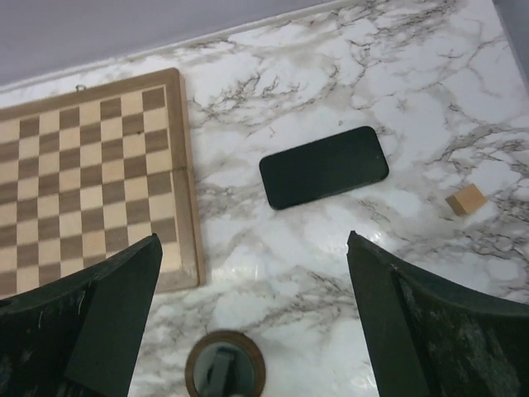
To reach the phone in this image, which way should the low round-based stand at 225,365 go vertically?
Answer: Up.
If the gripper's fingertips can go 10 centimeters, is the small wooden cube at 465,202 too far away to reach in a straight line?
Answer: Yes.
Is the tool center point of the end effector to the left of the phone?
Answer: Yes.
